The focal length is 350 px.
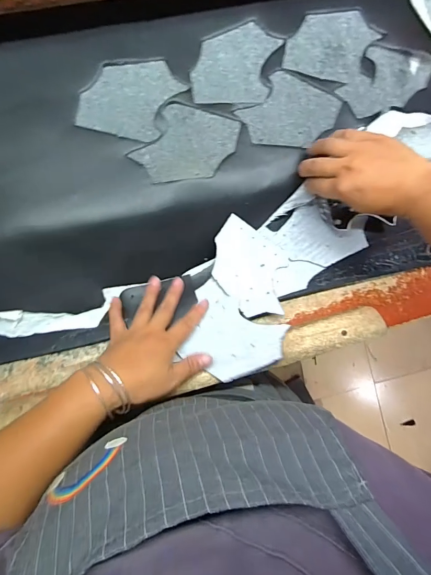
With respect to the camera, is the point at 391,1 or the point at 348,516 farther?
the point at 391,1

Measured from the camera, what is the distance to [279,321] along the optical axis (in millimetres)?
463

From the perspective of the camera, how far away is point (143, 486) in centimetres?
21.1

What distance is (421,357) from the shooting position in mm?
1540

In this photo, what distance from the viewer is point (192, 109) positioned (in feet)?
1.471

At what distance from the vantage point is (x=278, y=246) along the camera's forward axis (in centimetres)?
47.8

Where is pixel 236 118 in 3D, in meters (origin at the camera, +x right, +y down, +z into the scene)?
(0.027, -0.220, 0.452)

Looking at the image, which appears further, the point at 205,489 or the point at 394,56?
the point at 394,56

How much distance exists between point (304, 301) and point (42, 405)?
33.3cm

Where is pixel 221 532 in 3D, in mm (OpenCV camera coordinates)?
(4, 151, 214)

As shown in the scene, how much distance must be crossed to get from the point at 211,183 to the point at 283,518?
0.360 m

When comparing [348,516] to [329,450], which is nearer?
[348,516]

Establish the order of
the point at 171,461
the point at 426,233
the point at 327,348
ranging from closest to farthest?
the point at 171,461 → the point at 426,233 → the point at 327,348

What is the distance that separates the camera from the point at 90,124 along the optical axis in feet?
1.416

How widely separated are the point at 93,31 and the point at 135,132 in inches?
5.90

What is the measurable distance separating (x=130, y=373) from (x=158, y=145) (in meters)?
0.283

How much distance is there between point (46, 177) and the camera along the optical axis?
425 mm

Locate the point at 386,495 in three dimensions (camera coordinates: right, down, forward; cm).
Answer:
(10.5, 12.7, 21.2)

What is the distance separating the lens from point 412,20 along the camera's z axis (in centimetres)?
48.2

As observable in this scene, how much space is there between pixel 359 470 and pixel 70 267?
374 mm

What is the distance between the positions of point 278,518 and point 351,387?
1.421m

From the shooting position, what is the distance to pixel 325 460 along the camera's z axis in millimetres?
233

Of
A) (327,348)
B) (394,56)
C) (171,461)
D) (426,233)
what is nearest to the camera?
(171,461)
